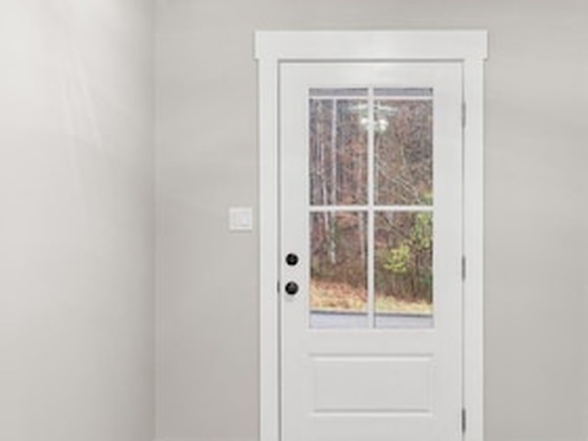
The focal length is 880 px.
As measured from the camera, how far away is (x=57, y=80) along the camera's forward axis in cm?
289

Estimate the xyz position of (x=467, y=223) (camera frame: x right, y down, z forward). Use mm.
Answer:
(843, 15, 4230)

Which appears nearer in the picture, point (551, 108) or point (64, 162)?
point (64, 162)

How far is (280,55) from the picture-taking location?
4.27m

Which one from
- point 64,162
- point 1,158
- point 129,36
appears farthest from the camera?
point 129,36

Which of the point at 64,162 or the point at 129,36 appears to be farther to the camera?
the point at 129,36

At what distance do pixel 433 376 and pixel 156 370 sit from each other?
1.35m

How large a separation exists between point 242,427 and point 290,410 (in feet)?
0.81

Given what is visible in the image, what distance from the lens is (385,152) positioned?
4285 mm

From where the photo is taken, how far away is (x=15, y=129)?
2519 millimetres

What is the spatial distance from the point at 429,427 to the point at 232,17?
7.25 feet

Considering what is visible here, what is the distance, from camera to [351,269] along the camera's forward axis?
4.29 m

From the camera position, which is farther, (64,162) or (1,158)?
(64,162)

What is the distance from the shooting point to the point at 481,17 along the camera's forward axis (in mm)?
4206

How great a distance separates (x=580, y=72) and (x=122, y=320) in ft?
7.94

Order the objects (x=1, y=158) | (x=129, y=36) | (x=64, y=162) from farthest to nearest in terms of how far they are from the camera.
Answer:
(x=129, y=36), (x=64, y=162), (x=1, y=158)

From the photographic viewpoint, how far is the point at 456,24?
421cm

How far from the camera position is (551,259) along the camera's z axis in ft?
13.8

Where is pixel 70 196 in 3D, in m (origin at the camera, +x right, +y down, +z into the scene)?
(-0.74, -0.08, 3.00)

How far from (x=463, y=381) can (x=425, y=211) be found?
85 centimetres

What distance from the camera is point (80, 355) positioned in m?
3.14

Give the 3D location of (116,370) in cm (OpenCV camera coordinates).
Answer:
(-71, 61, 363)

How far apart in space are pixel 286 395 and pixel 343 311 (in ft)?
1.62
